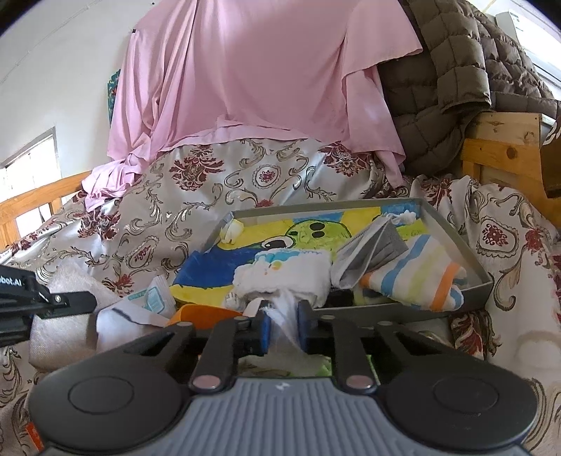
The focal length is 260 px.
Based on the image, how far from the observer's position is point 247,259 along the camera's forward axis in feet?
1.24

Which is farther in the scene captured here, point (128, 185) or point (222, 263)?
point (128, 185)

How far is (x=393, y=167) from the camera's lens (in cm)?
55.5

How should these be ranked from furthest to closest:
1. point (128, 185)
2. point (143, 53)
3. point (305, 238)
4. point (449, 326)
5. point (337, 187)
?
point (143, 53)
point (128, 185)
point (337, 187)
point (305, 238)
point (449, 326)

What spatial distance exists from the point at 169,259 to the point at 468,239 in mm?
473

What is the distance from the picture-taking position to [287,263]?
281 mm

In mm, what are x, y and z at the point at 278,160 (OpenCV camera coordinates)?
(-14, -190, 576)

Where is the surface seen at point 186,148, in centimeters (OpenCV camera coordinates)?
(-27.7, -26.9, 66.5)

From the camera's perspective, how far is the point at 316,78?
2.638 feet

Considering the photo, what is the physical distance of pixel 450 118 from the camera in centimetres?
45.7

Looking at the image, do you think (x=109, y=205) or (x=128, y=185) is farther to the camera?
(x=128, y=185)

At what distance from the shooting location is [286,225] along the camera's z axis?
448 millimetres

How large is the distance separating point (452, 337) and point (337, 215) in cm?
29.2

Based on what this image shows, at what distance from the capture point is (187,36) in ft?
2.50

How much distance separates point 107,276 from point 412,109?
0.78 metres

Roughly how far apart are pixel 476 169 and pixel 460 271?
1.358 feet

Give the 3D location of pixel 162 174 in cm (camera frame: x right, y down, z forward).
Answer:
(-31.8, -18.1, 60.9)

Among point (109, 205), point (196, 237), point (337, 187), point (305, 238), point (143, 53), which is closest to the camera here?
point (305, 238)

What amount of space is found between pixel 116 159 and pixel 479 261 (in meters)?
1.22

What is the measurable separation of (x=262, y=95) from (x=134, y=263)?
0.73m

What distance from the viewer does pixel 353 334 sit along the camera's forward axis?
81 mm

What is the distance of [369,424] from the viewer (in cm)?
4.1

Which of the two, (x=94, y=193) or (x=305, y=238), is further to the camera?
(x=94, y=193)
